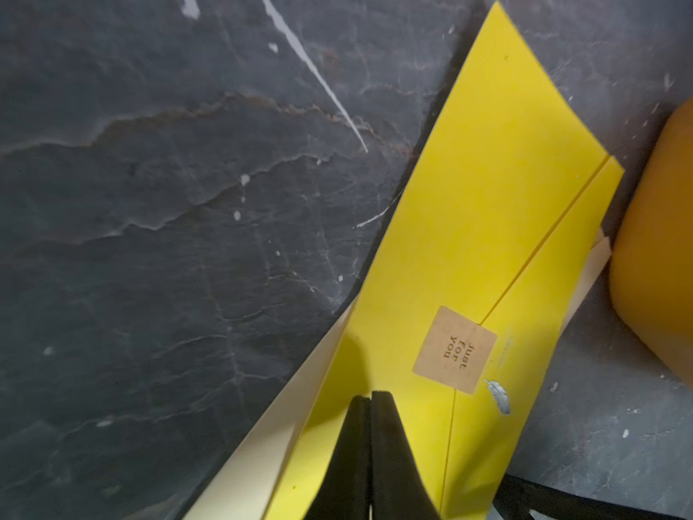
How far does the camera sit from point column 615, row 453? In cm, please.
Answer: 19.9
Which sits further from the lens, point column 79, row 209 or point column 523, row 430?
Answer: point column 523, row 430
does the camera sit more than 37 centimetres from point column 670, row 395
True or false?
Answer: false
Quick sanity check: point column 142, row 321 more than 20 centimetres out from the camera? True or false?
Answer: false
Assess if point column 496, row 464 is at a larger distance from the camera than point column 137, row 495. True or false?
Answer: true
